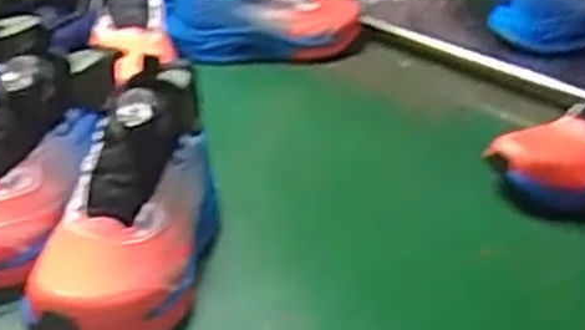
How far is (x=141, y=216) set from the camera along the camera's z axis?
632 mm

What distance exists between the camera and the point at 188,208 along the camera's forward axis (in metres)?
0.653

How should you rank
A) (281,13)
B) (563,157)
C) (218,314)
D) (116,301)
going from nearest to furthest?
(116,301) < (218,314) < (563,157) < (281,13)

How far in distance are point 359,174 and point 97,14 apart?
30.9cm

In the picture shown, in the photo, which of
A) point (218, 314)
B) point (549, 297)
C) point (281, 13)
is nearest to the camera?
point (218, 314)

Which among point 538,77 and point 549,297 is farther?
point 538,77

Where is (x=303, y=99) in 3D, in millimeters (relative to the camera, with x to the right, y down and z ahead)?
(11, -71, 1026)

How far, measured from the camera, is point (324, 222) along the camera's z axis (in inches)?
30.25

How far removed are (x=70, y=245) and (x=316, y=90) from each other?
48.2cm

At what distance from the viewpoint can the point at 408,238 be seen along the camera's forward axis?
29.54 inches

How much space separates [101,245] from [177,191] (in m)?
0.069

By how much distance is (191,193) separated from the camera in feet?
2.191

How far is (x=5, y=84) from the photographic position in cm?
66.5

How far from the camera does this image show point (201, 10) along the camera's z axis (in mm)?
1030

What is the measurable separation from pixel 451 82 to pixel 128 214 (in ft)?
1.854

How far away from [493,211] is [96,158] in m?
0.357

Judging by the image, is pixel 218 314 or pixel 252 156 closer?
pixel 218 314

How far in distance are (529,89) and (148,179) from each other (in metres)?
0.580

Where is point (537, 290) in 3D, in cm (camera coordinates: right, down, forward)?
(18.7, 9.6, 74.8)

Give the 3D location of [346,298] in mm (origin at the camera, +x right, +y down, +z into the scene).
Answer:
(38, 94, 678)

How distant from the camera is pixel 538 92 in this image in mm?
1076

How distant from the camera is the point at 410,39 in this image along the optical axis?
1.124m

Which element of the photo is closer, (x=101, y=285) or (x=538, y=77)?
(x=101, y=285)
